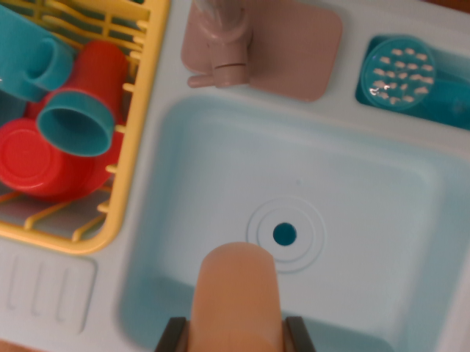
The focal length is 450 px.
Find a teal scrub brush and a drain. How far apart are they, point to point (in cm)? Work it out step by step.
Teal scrub brush: at (399, 72), depth ≈ 25.7 cm
Drain: at (285, 235), depth ≈ 34.0 cm
Offset in the image plane ≈ 11.7 cm
Depth offset = 34.0 - 25.7 = 8.3 cm
Distance = sqrt(offset in the image plane^2 + depth offset^2) = sqrt(11.7^2 + 8.3^2) = 14.3 cm
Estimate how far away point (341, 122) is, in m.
0.267
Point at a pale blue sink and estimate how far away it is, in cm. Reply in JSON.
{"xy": [367, 191], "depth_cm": 33.4}
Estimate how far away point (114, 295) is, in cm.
28.7
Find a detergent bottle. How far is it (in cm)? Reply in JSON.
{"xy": [236, 300], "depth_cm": 14.3}
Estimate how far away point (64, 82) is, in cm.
25.4
